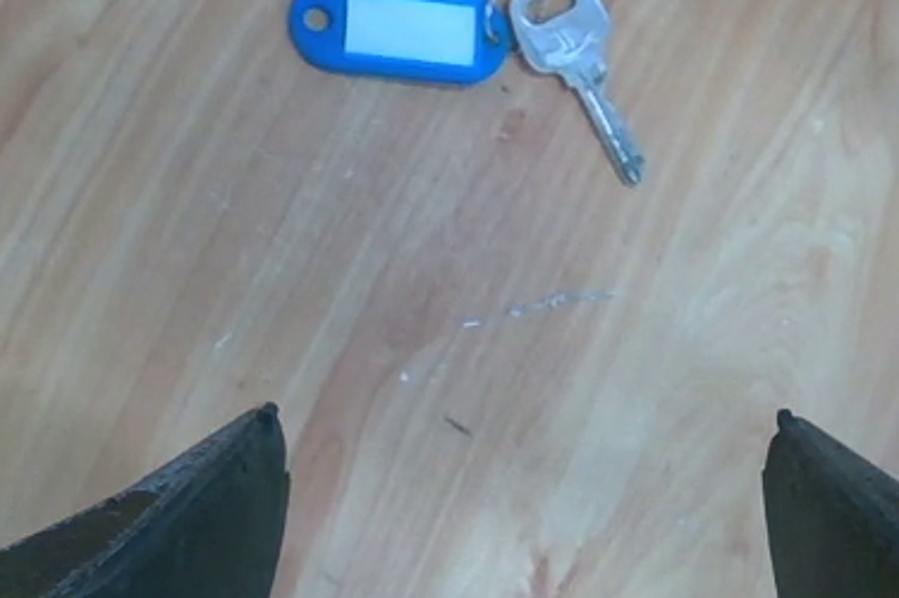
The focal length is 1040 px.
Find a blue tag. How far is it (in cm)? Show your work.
Location: (407, 29)
Edges: (287, 16), (508, 41)
Span in pixels = √((508 − 287)² + (41 − 16)²) = 222 px
Actual span ≈ 4.9 cm
Depth = focal length × actual span / span in pixels = 1040 × 4.9 / 222 = 23.0 cm
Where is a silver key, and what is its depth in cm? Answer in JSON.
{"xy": [563, 41], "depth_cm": 24.5}
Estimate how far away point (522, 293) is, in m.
0.246
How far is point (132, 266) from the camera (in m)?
0.217
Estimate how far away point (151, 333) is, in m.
0.218
